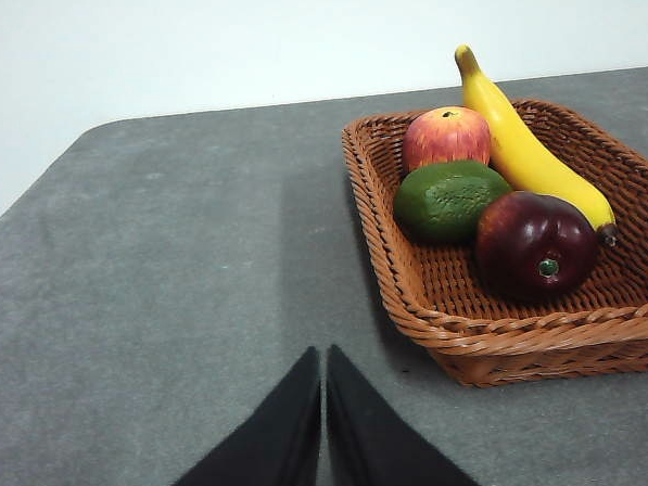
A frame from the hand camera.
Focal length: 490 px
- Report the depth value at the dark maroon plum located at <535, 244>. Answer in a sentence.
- In this image, the depth of the dark maroon plum located at <535, 244> is roughly 10.5 inches.
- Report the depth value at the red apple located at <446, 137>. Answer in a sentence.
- In this image, the depth of the red apple located at <446, 137> is roughly 14.4 inches.
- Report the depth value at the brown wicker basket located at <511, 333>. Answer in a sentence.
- In this image, the depth of the brown wicker basket located at <511, 333> is roughly 8.1 inches.
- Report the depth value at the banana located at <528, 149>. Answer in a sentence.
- In this image, the depth of the banana located at <528, 149> is roughly 14.5 inches.
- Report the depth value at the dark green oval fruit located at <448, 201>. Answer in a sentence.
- In this image, the depth of the dark green oval fruit located at <448, 201> is roughly 12.6 inches.
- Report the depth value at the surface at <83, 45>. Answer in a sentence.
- In this image, the depth of the surface at <83, 45> is roughly 25.0 inches.
